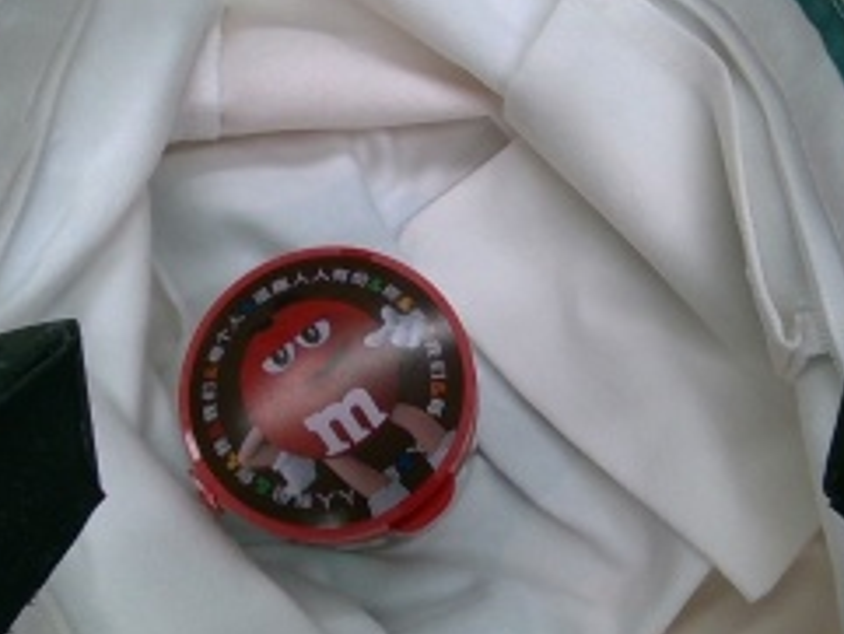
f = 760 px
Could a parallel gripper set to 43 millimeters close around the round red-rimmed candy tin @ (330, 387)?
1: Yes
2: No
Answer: 2
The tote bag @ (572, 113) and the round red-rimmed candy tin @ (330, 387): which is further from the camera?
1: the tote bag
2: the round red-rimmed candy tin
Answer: 1
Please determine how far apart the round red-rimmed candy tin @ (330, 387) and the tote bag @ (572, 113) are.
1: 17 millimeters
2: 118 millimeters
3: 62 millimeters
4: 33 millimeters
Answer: 2
